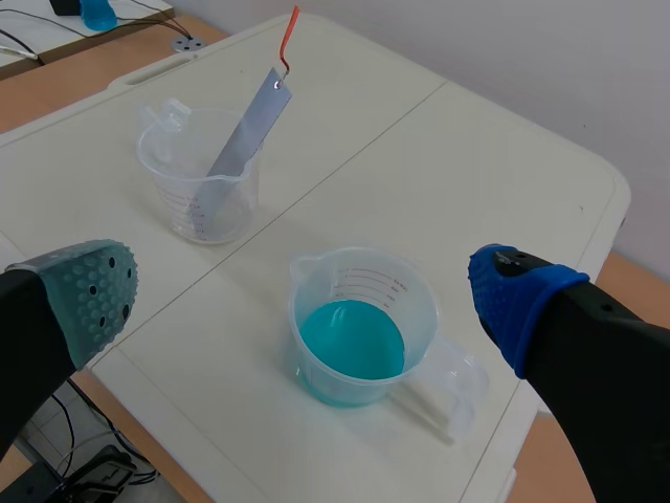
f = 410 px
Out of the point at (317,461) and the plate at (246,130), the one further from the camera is the plate at (246,130).
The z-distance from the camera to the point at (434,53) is 71cm.
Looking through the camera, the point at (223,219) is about 34cm away.
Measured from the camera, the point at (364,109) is 51cm away.
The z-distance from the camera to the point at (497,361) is 33cm.
